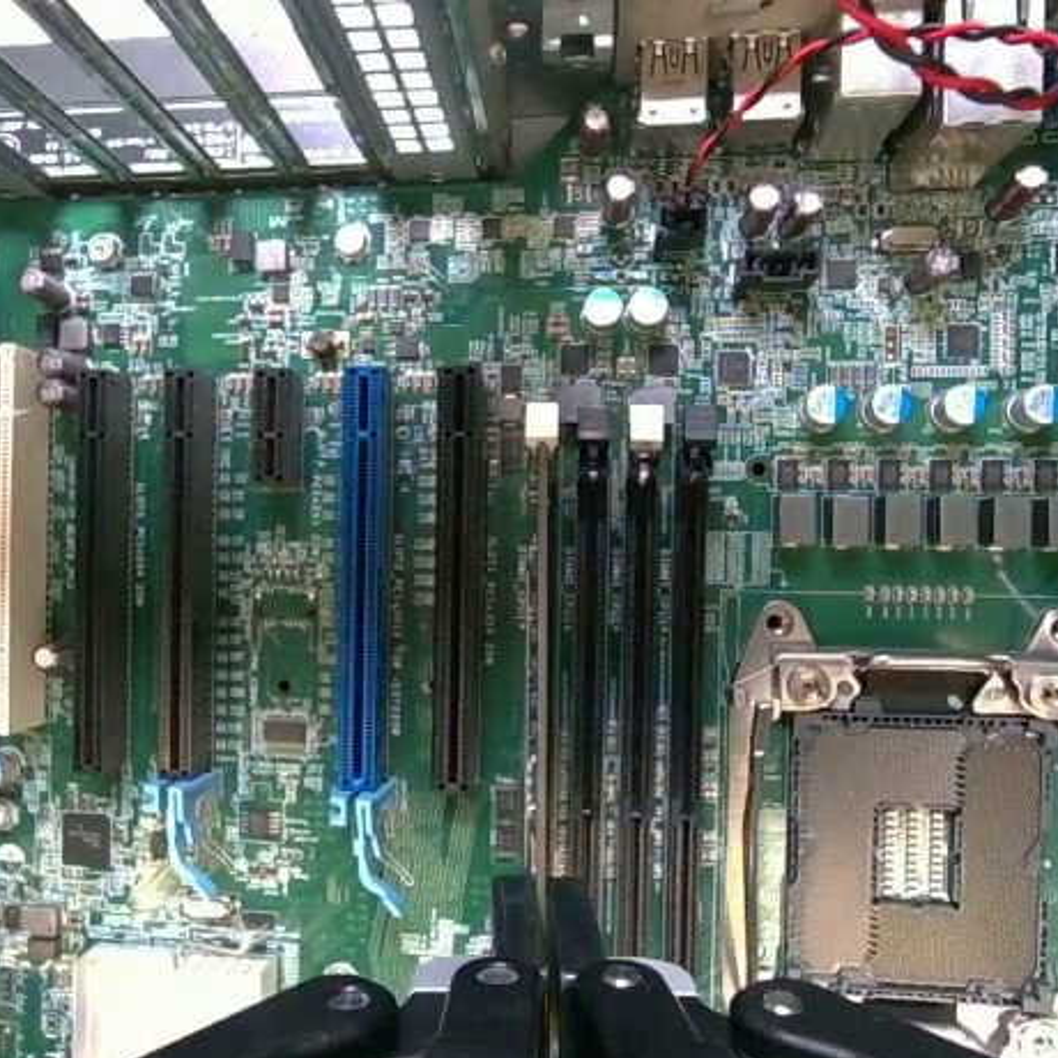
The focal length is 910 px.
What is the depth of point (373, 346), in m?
0.202
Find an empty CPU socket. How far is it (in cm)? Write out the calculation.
Pixel: (921, 849)
Endpoints: (916, 994), (925, 716)
Size in the image = √((925 - 916)² + (994 - 716)²) = 278 px
Actual size ≈ 5.8 cm
Depth = focal length · actual size / size in the image = 910 · 5.8 / 278 = 19.0 cm
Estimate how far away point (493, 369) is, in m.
0.199
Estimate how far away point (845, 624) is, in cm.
18.9
